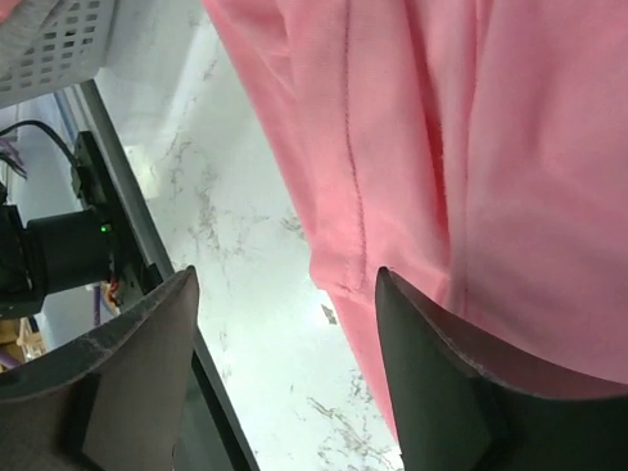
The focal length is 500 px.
[request] I'm trying to tell which is farther from the camera, the point at (344, 263) or the point at (436, 145).
[reply] the point at (344, 263)
[request] Give the depth of the point at (505, 249) relative to the camera.
[reply] 13.2 cm
[request] Please tell me whether the point at (370, 241) or the point at (298, 213) is farther from the camera.
[reply] the point at (298, 213)
